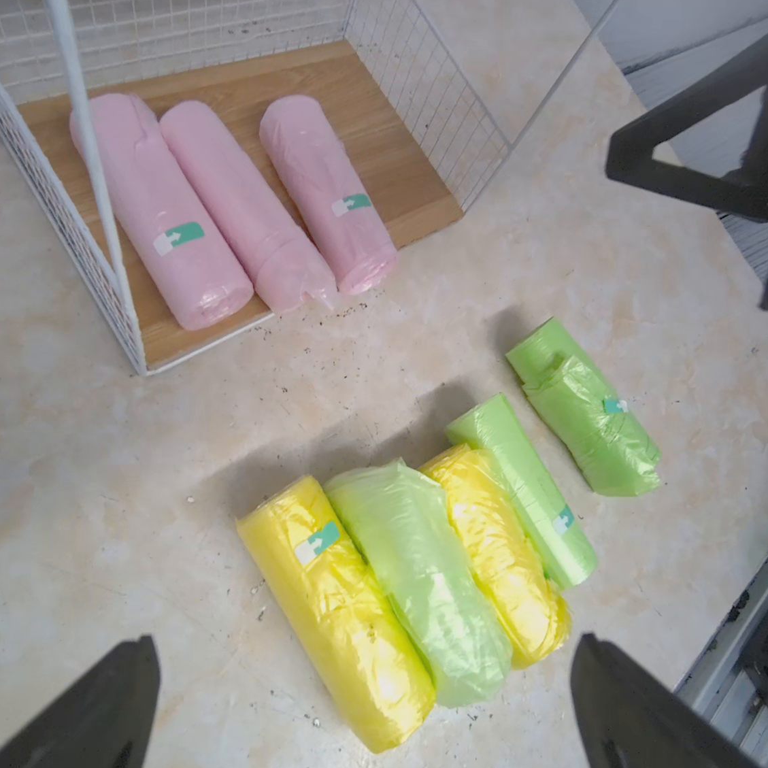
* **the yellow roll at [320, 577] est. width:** 4.9 cm
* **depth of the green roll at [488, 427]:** 31.1 cm
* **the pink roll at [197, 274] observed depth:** 25.5 cm
